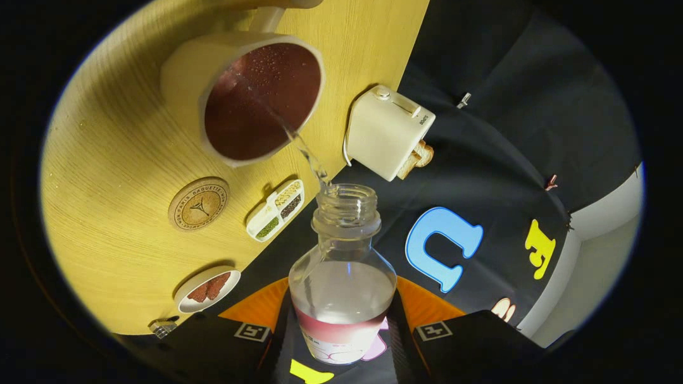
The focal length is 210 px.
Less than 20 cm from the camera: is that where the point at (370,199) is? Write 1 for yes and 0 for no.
1
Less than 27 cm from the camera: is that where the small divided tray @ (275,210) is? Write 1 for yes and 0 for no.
0
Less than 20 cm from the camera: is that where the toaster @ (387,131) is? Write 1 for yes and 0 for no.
0
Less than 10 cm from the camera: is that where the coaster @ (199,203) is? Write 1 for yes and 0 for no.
0
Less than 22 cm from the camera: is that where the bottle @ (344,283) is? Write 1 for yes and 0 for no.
1
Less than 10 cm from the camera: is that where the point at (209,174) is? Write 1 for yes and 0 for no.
0
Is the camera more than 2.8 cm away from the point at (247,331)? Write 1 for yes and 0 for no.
1
